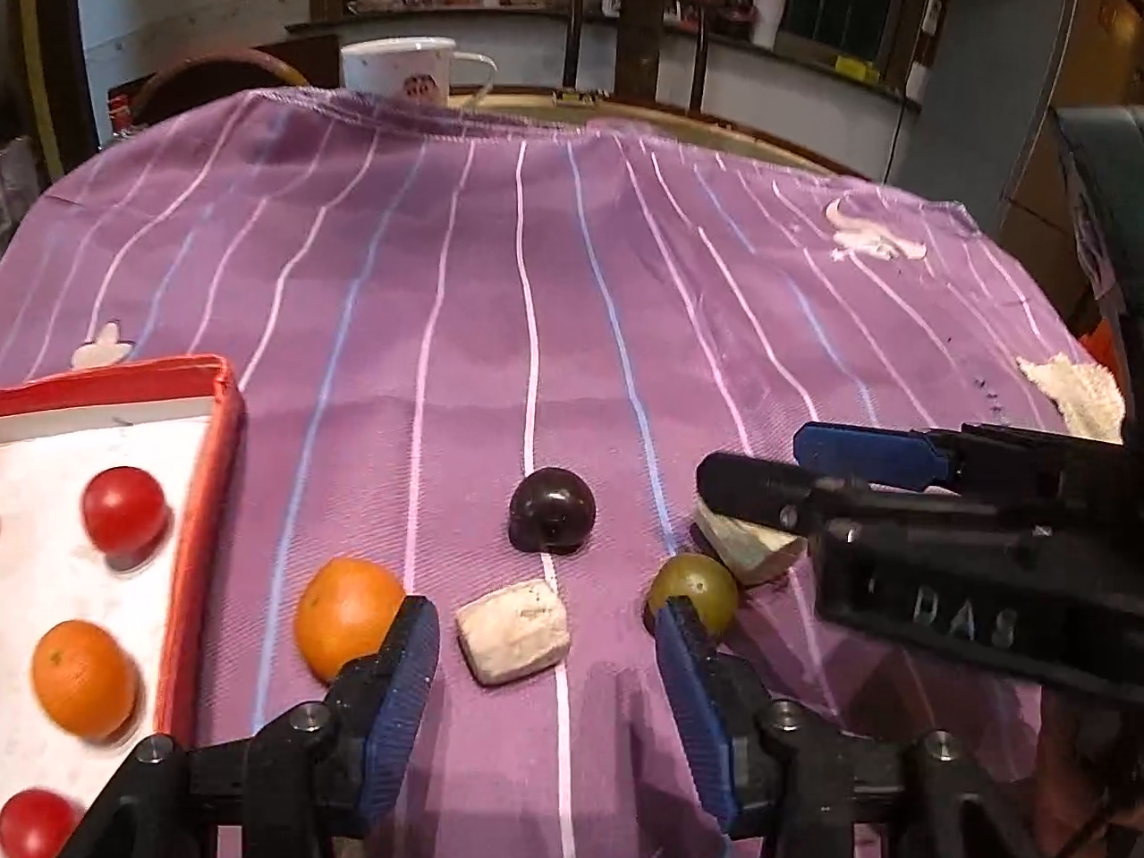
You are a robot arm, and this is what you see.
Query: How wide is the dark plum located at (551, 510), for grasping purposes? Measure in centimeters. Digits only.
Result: 2.7
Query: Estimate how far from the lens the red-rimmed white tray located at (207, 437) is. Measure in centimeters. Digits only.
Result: 15.8
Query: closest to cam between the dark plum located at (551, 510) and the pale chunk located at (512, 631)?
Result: pale chunk
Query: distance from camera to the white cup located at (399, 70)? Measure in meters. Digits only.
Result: 0.356
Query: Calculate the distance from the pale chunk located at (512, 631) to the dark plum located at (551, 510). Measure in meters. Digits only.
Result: 0.043
